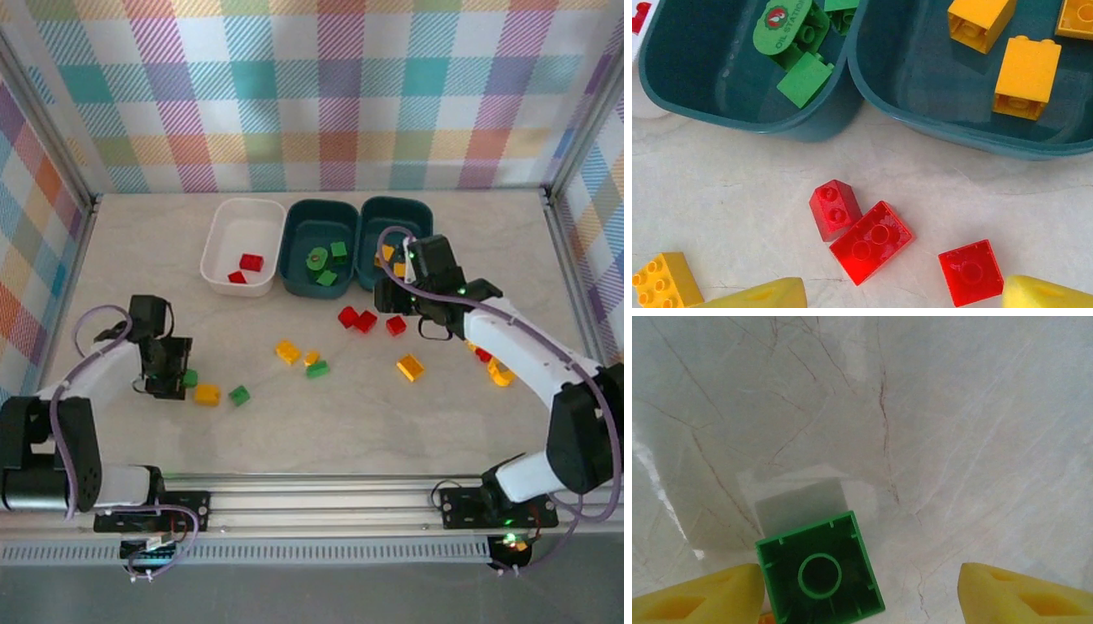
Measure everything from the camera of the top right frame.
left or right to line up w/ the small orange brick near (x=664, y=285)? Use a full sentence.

In the photo, the small orange brick near (x=664, y=285) is found to the left of the gripper.

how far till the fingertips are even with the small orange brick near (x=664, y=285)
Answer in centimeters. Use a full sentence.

Moving straight along its axis, the tool tip reaches the level of the small orange brick near (x=664, y=285) after 11.1 cm.

